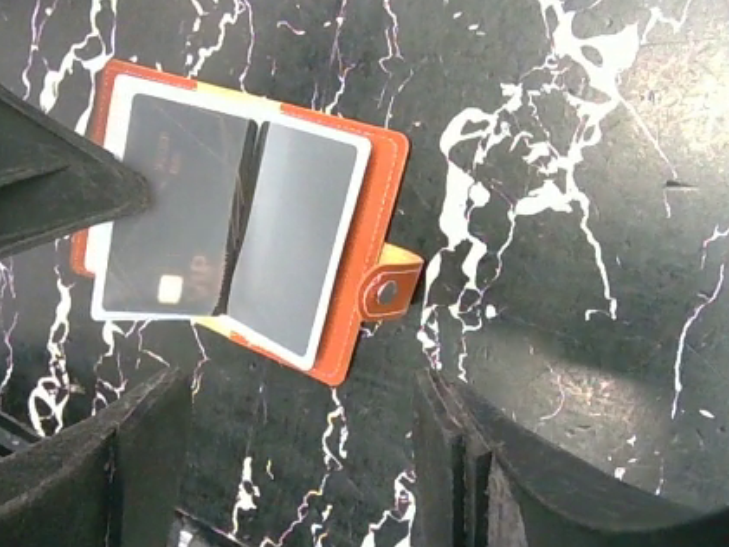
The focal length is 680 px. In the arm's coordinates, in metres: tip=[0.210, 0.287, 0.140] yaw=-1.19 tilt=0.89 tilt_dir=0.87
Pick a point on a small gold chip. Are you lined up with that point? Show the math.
Small gold chip: pixel (172, 293)
Spot straight below the gripper: (471, 313)
Error right in the picture: about -0.115 m
Error up in the picture: about 0.003 m
Picture right, in the arm's axes = (cos(yaw), sin(yaw)) = (cos(-1.19), sin(-1.19)) = (0.372, -0.928)
Picture up, in the arm's axes = (-sin(yaw), cos(yaw)) = (0.928, 0.372)
Move = error right * picture right + error up * picture up = -0.115 * (0.372, -0.928) + 0.003 * (0.928, 0.372) = (-0.040, 0.108) m
Goal = tip + move = (0.210, 0.287) + (-0.040, 0.108) = (0.170, 0.395) m
Distance to move = sqrt((-0.040)^2 + 0.108^2) = 0.115 m
Lined up (within 0.02 m)? 0.115 >= 0.02, so no
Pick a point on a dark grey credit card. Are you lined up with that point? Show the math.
Dark grey credit card: pixel (177, 203)
Spot straight below the gripper: (471, 313)
Error right in the picture: about -0.110 m
Error up in the picture: about 0.040 m
Picture right, in the arm's axes = (cos(yaw), sin(yaw)) = (cos(-1.19), sin(-1.19)) = (0.372, -0.928)
Picture up, in the arm's axes = (-sin(yaw), cos(yaw)) = (0.928, 0.372)
Move = error right * picture right + error up * picture up = -0.110 * (0.372, -0.928) + 0.040 * (0.928, 0.372) = (-0.004, 0.117) m
Goal = tip + move = (0.210, 0.287) + (-0.004, 0.117) = (0.206, 0.404) m
Distance to move = sqrt((-0.004)^2 + 0.117^2) = 0.117 m
Lined up (within 0.02 m)? 0.117 >= 0.02, so no
